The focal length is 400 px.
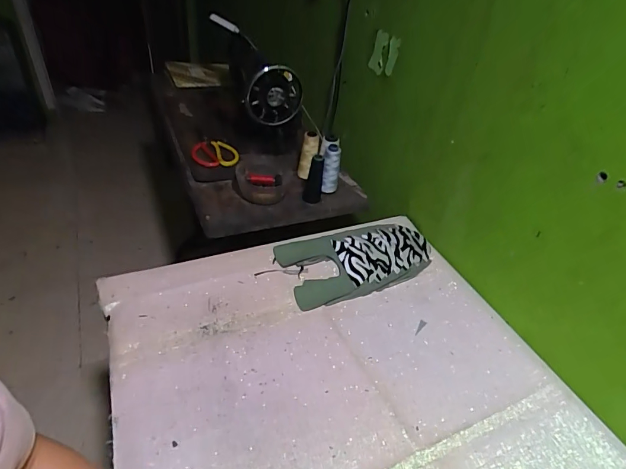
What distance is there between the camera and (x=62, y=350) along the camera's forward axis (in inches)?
53.68

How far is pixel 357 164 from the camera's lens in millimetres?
1037

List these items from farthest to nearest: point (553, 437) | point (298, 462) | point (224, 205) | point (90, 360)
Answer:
point (90, 360) → point (224, 205) → point (553, 437) → point (298, 462)

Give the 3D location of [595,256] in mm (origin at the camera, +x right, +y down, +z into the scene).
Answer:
(379, 30, 532)

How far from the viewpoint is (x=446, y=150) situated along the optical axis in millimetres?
779

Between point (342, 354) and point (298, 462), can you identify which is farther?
point (342, 354)

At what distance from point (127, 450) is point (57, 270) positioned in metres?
1.409

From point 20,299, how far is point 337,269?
1374mm

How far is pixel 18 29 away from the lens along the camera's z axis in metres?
1.911

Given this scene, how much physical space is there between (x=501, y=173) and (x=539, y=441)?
407mm

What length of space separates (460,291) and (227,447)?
0.475 m

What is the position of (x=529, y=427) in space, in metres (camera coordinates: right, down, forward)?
(0.298, 0.267, 0.546)

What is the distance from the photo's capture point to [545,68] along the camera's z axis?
536 mm

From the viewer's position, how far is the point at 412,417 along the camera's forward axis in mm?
542

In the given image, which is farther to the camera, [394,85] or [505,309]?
[394,85]

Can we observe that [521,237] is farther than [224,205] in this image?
No

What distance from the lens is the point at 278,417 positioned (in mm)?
522

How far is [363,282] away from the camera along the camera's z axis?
71.3cm

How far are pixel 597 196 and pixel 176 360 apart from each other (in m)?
0.610

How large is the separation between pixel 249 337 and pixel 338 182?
0.476 meters

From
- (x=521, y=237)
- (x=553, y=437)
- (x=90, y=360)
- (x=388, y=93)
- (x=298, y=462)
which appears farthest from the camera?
(x=90, y=360)

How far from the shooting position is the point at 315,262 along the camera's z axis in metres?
0.736

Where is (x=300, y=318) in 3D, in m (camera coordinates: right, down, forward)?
(-0.020, 0.138, 0.648)
